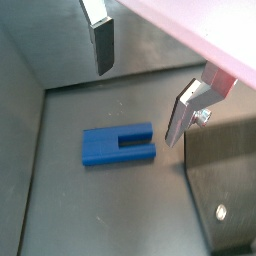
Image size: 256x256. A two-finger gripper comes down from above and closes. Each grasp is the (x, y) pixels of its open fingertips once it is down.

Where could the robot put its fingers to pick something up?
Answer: [[117, 124], [119, 172]]

